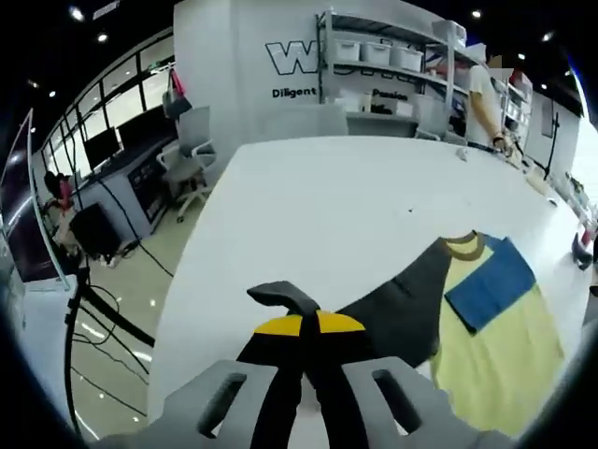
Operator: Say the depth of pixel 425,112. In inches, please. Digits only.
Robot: 60.6
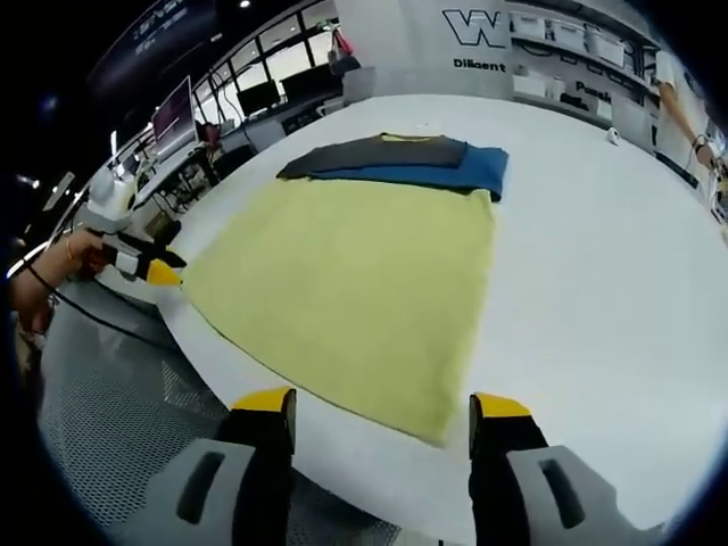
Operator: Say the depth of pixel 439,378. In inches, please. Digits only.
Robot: 5.2
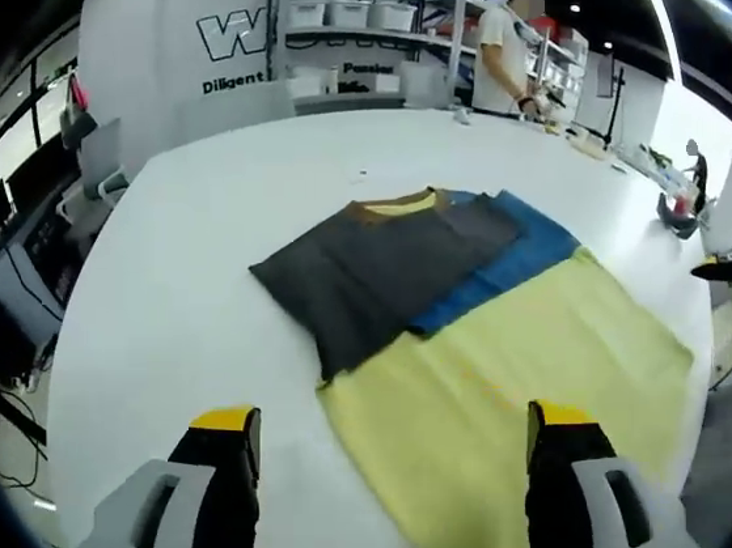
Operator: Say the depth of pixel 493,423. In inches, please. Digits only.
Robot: 5.7
